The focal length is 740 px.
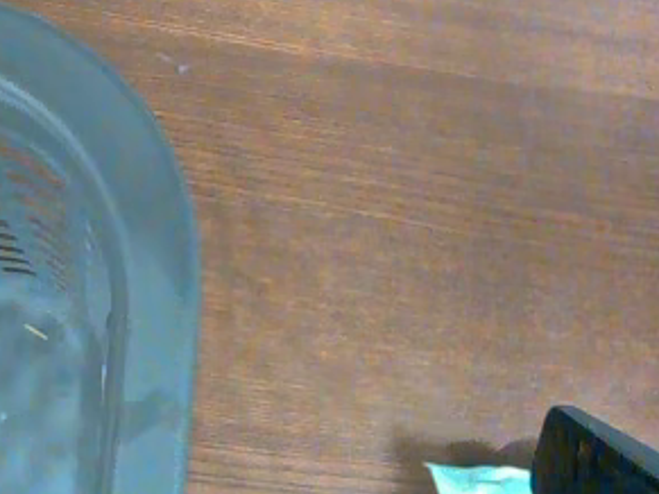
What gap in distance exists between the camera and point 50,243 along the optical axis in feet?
1.036

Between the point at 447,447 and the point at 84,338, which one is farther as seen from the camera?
the point at 447,447

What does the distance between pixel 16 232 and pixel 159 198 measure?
0.544 feet

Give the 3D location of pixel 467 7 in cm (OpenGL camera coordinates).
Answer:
(9.0, 16.1, -51.1)

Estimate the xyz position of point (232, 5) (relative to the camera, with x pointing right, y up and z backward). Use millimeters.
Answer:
(-65, 160, -478)

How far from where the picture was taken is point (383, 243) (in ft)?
1.538

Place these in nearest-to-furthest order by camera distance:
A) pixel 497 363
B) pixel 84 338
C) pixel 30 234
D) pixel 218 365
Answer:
pixel 30 234 < pixel 84 338 < pixel 218 365 < pixel 497 363

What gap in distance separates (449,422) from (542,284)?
0.337 feet

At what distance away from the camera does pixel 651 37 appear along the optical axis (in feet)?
1.747

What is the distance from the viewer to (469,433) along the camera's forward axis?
0.458m

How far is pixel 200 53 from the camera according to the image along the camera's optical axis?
1.533 feet

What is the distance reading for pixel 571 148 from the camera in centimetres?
50.6

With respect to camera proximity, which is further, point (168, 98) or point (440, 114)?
point (440, 114)

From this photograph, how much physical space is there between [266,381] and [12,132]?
0.944 ft

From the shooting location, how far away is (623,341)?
1.599 ft

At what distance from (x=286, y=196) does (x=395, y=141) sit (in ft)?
0.260

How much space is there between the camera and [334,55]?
1.592 feet

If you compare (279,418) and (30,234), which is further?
(279,418)

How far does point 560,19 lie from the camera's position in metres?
0.522

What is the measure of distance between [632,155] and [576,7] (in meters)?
0.106

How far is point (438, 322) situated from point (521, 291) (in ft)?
0.184

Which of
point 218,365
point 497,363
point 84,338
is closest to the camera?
point 84,338

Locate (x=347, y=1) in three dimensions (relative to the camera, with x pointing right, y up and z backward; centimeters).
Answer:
(1.1, 16.5, -49.5)
